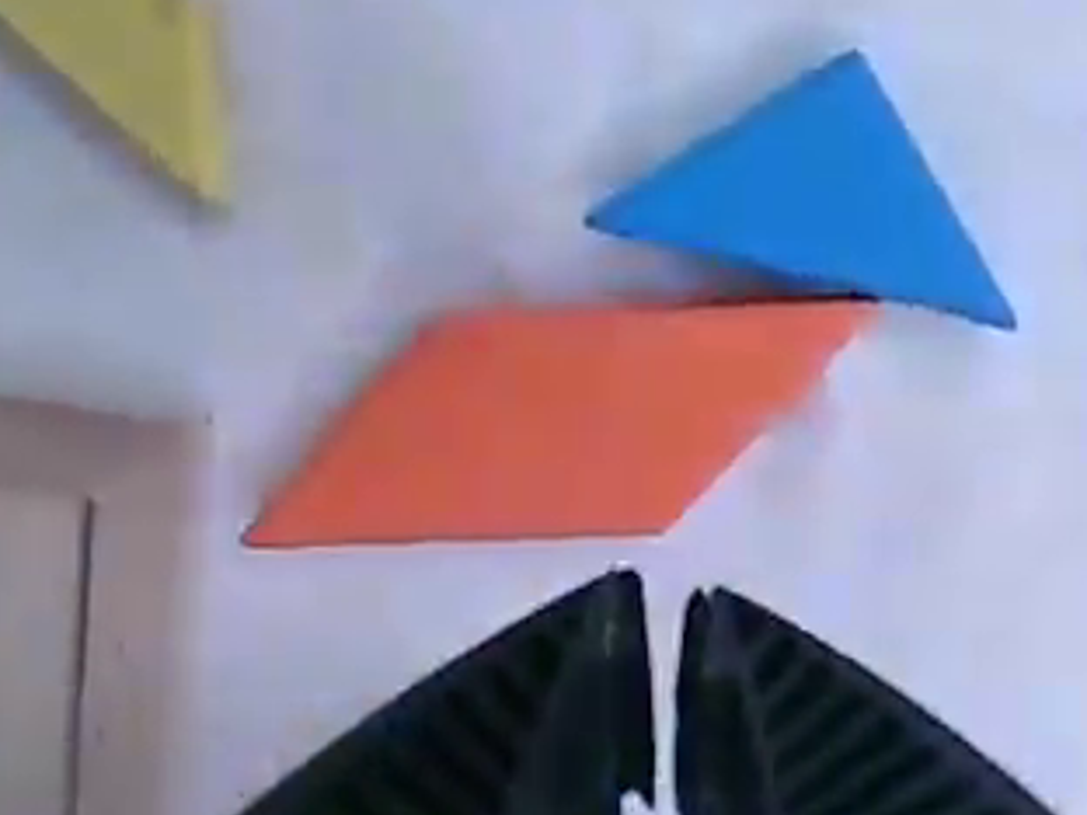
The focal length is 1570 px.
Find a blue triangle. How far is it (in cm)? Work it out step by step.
Position in the image: (816, 189)
Endpoints: (800, 278), (852, 55)
Span in pixels = sqrt((852 - 800)^2 + (278 - 55)^2) = 229 px
True span: about 2.4 cm
Depth = focal length * true span / span in pixels = 1570 * 2.4 / 229 = 16.5 cm
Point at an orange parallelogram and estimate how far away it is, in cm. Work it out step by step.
Position in the image: (524, 423)
Endpoints: (555, 309), (562, 539)
Span in pixels = sqrt((562 - 555)^2 + (539 - 309)^2) = 230 px
True span: about 2.6 cm
Depth = focal length * true span / span in pixels = 1570 * 2.6 / 230 = 17.7 cm
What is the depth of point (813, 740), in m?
0.112
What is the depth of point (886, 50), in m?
0.170
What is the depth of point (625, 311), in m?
0.172
